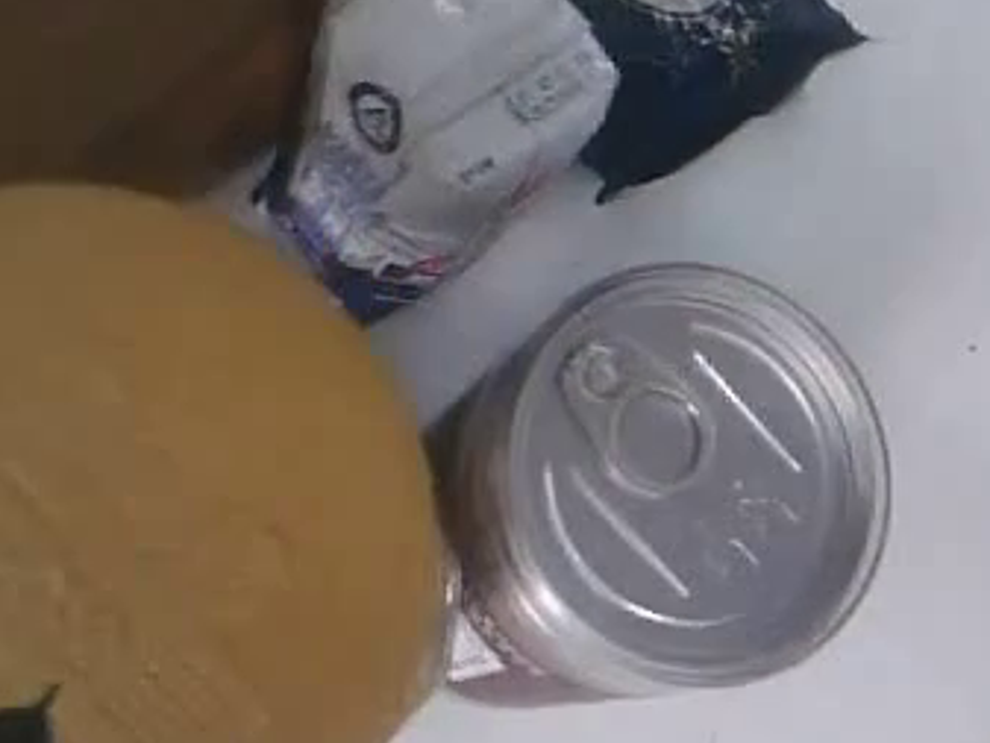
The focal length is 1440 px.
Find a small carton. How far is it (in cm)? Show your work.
Pixel: (442, 86)
Edge pixels: (336, 16), (519, 211)
Apparent size = sqrt((519 - 336)^2 + (211 - 16)^2) = 267 px
Real size: about 5.3 cm
Depth = focal length * real size / apparent size = 1440 * 5.3 / 267 = 28.6 cm
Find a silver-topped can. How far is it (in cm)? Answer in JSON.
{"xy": [691, 483], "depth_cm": 25.0}
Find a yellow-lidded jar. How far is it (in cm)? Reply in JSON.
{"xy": [30, 527], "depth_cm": 17.4}
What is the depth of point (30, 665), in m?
0.171
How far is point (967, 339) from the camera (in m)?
0.420
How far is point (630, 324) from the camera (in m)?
0.252
